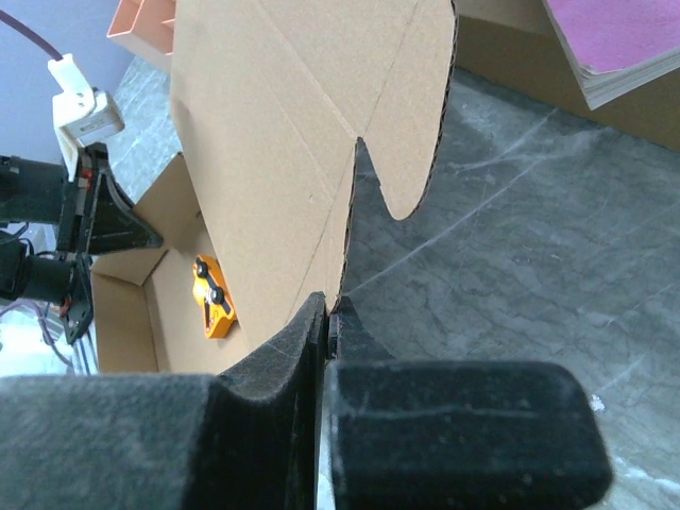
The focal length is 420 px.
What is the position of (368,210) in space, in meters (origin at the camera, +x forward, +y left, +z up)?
(0.325, -0.016, 0.032)

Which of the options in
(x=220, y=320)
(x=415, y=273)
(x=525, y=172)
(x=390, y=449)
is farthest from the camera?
(x=220, y=320)

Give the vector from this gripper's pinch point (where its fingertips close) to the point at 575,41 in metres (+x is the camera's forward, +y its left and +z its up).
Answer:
(0.001, -0.086, 0.093)

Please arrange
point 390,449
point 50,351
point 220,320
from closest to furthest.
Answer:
point 390,449
point 220,320
point 50,351

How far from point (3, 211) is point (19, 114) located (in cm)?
49.4

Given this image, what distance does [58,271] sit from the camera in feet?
1.935

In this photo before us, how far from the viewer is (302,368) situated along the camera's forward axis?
0.271 ft

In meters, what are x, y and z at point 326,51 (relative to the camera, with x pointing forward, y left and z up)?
(0.156, 0.008, 0.075)

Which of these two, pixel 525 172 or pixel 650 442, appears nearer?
pixel 650 442

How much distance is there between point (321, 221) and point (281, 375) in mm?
97

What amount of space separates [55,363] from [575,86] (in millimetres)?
723

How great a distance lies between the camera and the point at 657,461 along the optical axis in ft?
0.618

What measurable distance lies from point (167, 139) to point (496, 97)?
0.448 meters

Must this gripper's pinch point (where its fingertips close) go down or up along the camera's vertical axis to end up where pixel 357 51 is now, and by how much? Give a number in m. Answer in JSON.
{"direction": "up", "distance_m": 0.084}

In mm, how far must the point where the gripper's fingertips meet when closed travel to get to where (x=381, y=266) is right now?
158

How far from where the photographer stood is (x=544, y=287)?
0.771 ft

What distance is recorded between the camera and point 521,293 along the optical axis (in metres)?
0.242

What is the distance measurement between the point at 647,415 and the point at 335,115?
198 millimetres

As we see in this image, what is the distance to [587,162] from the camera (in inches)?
9.38

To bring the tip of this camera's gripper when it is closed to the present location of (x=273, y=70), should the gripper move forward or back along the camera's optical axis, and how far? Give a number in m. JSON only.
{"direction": "forward", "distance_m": 0.046}

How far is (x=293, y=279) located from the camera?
191 mm

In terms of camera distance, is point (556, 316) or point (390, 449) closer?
point (390, 449)

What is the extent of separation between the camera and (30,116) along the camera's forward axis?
28.21 inches

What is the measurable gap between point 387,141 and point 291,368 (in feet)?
0.259

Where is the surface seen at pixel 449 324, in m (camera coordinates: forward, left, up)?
(0.263, -0.064, -0.046)

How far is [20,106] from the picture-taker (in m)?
0.702
